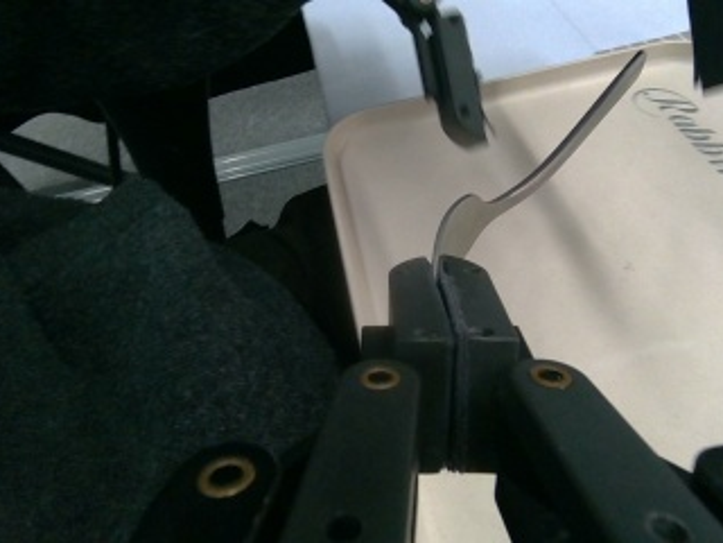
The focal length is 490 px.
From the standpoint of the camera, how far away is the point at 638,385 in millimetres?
196

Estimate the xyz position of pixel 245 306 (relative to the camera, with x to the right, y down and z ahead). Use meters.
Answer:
(-0.058, 0.018, 0.250)

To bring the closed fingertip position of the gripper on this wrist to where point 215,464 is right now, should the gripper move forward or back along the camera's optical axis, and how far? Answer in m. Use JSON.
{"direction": "back", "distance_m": 0.053}

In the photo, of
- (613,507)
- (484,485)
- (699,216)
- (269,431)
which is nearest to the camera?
(613,507)

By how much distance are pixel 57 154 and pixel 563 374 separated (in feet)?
4.89

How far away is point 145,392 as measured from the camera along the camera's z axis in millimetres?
213

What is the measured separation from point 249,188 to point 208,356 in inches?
56.67

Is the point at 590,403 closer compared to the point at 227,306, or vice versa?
the point at 590,403

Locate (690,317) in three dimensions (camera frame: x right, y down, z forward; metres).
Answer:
(0.147, 0.021, 0.210)

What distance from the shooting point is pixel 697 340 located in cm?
20.3

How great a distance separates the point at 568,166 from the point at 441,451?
0.790 feet

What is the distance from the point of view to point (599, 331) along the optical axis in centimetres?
21.4

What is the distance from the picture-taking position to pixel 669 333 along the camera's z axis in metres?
0.21

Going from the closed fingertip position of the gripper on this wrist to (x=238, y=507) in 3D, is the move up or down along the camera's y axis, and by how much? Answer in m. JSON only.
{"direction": "down", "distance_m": 0.019}

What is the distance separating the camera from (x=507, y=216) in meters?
0.26

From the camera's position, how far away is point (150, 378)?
216mm

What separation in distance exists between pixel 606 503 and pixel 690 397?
0.18 m

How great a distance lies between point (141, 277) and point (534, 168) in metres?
0.22

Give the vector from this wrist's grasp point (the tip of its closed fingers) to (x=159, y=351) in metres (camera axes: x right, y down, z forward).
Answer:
(-0.105, 0.029, 0.112)

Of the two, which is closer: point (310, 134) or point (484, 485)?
point (484, 485)

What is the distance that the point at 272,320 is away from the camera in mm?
251

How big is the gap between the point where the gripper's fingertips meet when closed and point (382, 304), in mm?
132

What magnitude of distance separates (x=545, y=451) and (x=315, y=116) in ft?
5.88

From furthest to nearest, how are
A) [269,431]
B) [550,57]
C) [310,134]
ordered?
[310,134]
[550,57]
[269,431]

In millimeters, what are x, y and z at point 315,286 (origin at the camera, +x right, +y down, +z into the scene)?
(-26, 8, 284)

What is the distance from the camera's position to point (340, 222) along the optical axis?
26.9 cm

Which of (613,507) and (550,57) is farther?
(550,57)
